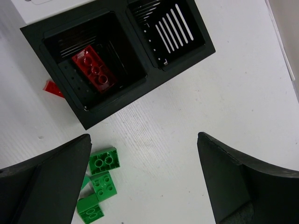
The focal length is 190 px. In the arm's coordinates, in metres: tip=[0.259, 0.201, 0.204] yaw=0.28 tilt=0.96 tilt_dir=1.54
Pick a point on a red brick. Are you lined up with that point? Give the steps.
Red brick: at (93, 70)
Going straight down, the gripper lands at: (106, 126)
Gap right in the picture: about -0.024 m
Gap up in the picture: about 0.086 m
Picture right, in the arm's axes = (cos(yaw), sin(yaw)) = (cos(0.28), sin(0.28)) = (0.961, 0.276)
Picture up, in the arm's axes = (-sin(yaw), cos(yaw)) = (-0.276, 0.961)
Move = gap right * picture right + gap up * picture up = -0.024 * (0.961, 0.276) + 0.086 * (-0.276, 0.961) = (-0.047, 0.076) m
Goal = tip + move = (0.259, 0.201) + (-0.047, 0.076) = (0.212, 0.277) m
Distance to move = sqrt((-0.047)^2 + 0.076^2) = 0.089 m
Lined up (within 0.02 m)? 0.089 >= 0.02, so no
